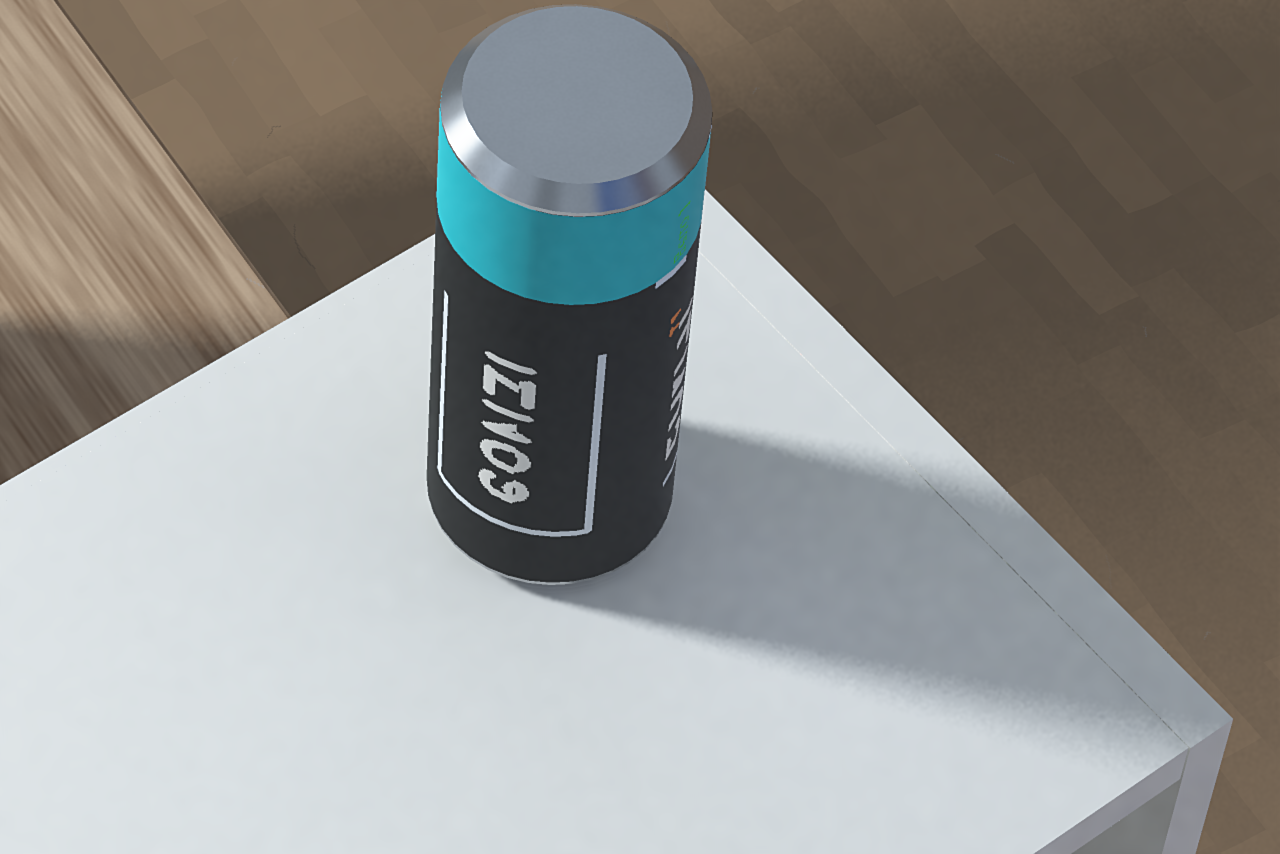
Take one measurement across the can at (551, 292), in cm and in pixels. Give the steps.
Actual size ≈ 5.2 cm
Opposite edges: (434, 281), (691, 307)
Size in pixels = √((691 − 434)² + (307 − 281)²) = 258 px
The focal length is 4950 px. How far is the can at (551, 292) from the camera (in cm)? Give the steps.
Depth = focal length × actual size / size in pixels = 4950 × 5.2 / 258 = 99.8 cm
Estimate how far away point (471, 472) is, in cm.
102.7
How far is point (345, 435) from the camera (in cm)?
107.4
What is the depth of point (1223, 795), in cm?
221.4
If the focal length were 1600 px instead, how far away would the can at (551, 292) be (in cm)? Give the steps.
Depth = focal length × actual size / size in pixels = 1600 × 5.2 / 258 = 32.2 cm
